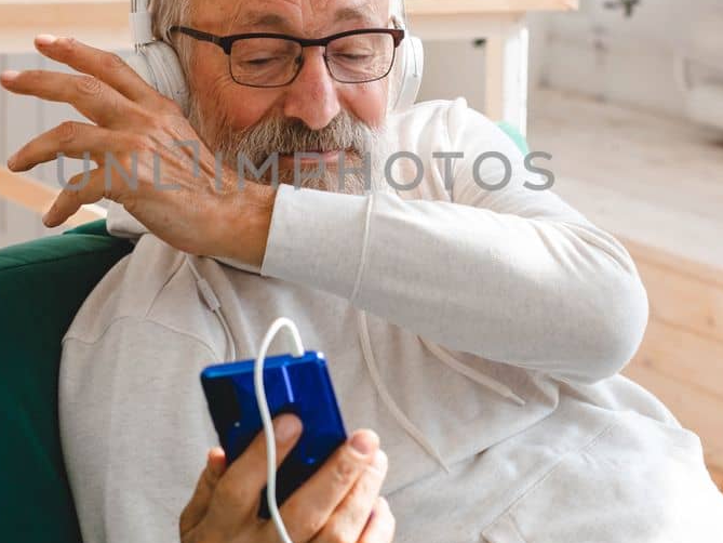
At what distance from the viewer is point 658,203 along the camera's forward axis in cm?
412

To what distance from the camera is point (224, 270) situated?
64.1 inches

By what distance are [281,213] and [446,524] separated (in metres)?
0.30

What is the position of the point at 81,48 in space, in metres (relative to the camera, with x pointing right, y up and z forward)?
(-0.25, 0.20, 1.58)

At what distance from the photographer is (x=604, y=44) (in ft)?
17.8

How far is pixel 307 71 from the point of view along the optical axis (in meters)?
1.68

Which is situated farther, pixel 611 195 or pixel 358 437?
pixel 611 195

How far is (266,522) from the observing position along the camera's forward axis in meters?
1.21

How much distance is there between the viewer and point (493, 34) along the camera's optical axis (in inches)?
118

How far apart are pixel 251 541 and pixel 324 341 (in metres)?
0.43

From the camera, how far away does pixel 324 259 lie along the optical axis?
1512 millimetres

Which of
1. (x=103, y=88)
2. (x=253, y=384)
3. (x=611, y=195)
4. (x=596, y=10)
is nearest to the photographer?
(x=253, y=384)

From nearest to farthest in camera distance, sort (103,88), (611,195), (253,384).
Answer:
(253,384)
(103,88)
(611,195)

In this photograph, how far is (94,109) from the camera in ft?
5.09

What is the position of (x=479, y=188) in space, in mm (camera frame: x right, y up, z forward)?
(114, 80, 1772)

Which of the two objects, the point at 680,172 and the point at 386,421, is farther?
the point at 680,172

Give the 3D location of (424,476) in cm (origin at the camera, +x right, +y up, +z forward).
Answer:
(5, -17, 157)

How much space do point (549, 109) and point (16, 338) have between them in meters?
3.92

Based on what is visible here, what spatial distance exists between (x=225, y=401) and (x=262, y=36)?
57 cm

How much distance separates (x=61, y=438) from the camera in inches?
61.3

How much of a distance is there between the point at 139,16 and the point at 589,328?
54cm

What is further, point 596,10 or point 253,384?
point 596,10

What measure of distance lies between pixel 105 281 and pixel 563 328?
0.42 meters
